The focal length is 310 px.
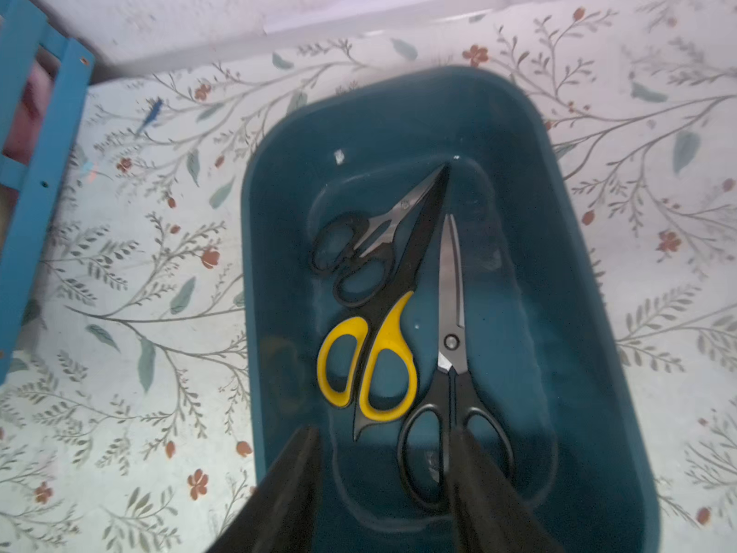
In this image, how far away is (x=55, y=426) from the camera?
255 mm

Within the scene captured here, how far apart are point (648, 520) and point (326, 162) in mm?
251

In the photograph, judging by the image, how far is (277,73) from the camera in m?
0.27

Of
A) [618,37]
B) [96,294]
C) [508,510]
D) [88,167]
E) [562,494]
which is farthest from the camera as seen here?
[88,167]

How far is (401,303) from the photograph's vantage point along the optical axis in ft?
0.69

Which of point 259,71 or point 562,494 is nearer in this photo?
point 562,494

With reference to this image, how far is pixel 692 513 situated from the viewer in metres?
0.16

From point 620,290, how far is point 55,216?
1.507 ft

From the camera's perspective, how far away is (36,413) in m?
0.26

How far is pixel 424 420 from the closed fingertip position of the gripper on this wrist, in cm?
11.4

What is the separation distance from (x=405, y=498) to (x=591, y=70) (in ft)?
1.00

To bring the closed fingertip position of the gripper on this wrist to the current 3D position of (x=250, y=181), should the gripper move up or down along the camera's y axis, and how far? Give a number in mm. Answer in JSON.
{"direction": "up", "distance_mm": 104}

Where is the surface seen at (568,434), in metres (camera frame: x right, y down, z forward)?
(0.113, 0.083, 0.171)

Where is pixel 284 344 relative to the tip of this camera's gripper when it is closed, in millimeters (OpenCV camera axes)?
(-56, -10, 98)

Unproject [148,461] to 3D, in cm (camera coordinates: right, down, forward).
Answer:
(-15.9, 12.6, 23.3)

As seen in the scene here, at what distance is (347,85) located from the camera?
257 millimetres

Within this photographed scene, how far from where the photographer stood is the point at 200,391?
235mm

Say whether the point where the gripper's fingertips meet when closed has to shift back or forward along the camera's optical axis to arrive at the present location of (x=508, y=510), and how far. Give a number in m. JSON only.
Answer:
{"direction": "back", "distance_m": 0.033}

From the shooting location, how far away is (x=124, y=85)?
0.31 m

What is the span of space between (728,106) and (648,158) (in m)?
0.06

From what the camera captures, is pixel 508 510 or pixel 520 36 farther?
pixel 520 36

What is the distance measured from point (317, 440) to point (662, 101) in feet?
0.96

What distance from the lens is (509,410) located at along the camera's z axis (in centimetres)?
18.9

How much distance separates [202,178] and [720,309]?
377 mm

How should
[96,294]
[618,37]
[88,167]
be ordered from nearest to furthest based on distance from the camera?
[618,37] → [96,294] → [88,167]

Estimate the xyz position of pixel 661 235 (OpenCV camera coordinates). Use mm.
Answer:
(188, -24, 190)

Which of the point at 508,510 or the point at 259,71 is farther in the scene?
the point at 259,71
